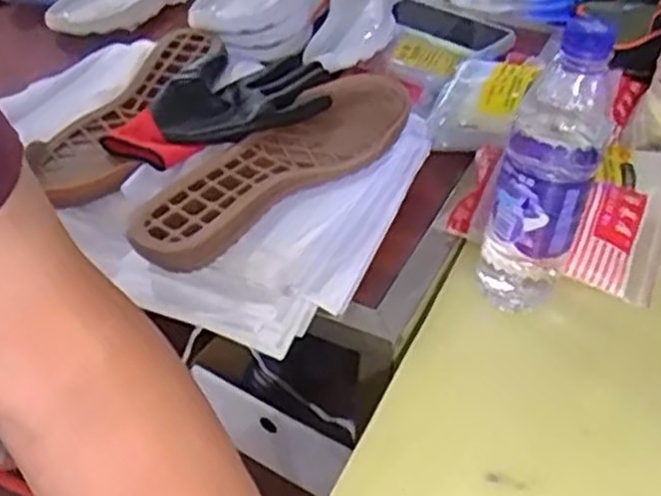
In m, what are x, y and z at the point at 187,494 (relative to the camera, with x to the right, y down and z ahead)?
(-0.055, 0.095, 0.304)

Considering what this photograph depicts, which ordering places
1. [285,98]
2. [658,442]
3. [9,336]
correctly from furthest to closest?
1. [285,98]
2. [658,442]
3. [9,336]

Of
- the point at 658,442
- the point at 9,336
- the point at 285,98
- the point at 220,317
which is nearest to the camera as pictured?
the point at 9,336

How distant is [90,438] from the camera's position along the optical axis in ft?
1.00

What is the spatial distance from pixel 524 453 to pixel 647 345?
5.17 inches

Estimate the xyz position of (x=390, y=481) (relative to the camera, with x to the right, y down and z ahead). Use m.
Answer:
(0.042, 0.162, 0.553)

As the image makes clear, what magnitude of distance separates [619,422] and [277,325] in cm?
25.0

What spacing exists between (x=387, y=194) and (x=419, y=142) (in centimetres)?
8.3

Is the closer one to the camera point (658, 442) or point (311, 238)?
point (658, 442)

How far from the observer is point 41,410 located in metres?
0.30

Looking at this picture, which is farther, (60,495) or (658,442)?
(658,442)

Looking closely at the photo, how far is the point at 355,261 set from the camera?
0.63m

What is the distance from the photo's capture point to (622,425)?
0.55 metres

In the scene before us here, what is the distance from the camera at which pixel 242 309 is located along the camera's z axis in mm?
592

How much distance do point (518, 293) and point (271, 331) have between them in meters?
0.19

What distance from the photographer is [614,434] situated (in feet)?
1.81

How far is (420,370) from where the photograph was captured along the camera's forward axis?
0.60 metres

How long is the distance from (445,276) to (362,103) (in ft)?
0.65

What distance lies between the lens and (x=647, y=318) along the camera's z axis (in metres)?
0.62

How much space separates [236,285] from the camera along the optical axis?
0.60m

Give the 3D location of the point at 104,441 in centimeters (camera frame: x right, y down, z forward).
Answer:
(-8.7, 7.5, 30.5)

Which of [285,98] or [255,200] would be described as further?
[285,98]

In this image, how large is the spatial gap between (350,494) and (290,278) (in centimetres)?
16.4
